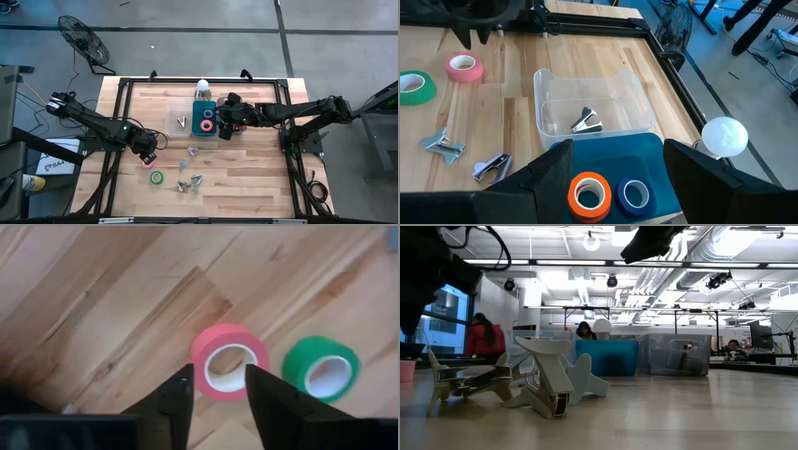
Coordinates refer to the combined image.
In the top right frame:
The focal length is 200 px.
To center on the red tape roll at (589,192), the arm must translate left.
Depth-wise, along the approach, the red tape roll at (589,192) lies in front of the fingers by 14.7 centimeters.
